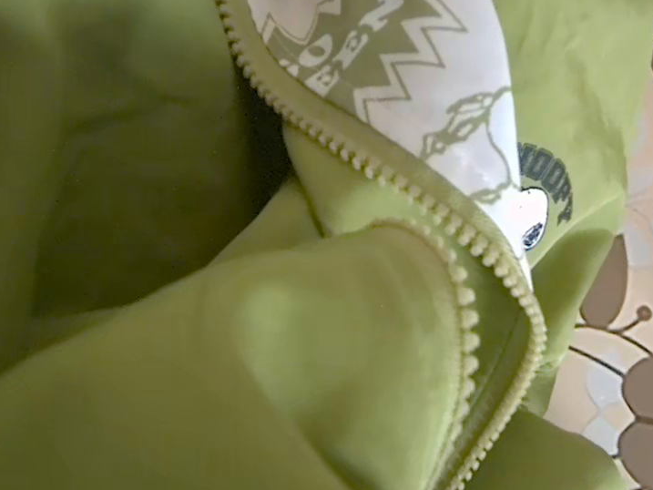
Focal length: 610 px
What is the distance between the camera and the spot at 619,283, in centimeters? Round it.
Approximately 72 centimeters.
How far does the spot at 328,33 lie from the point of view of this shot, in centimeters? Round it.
Roughly 16 centimeters.
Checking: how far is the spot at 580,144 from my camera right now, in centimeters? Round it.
Estimated at 24 centimeters.
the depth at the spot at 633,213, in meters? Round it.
About 0.71 meters.
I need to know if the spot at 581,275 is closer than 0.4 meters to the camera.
Yes.
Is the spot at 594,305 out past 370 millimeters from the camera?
Yes.
